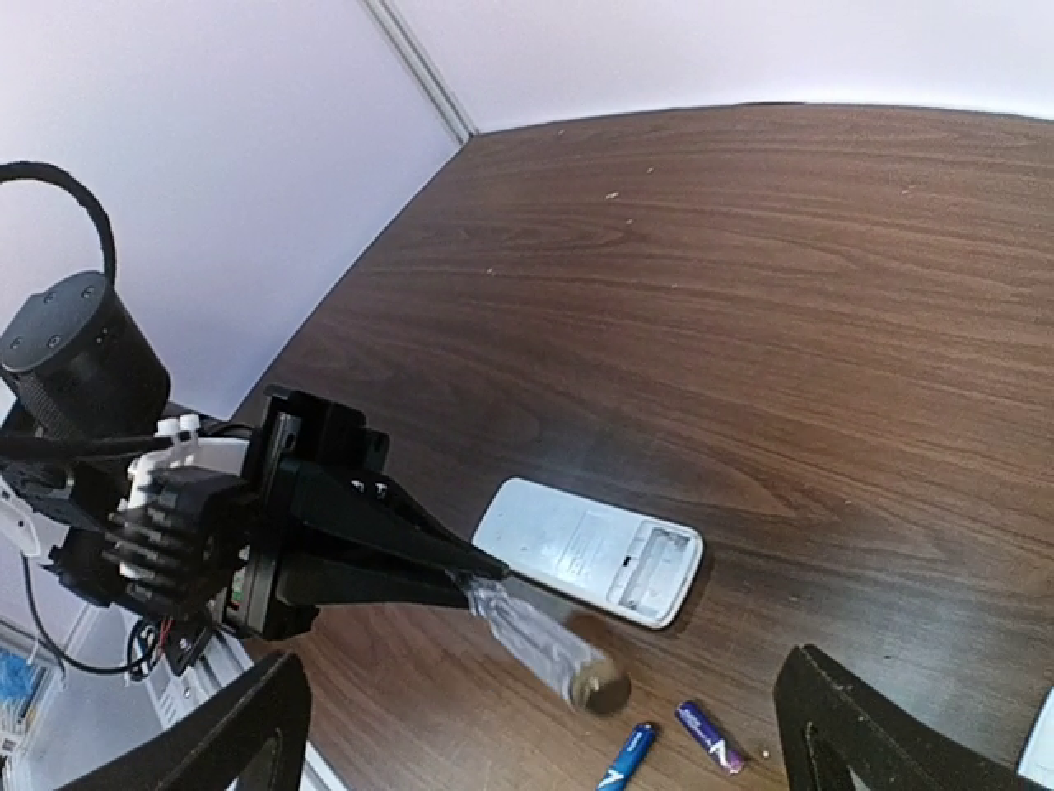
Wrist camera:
Tell me how wide the white remote control is. Give it in inches. Return JSON. Answer: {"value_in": 2.1}
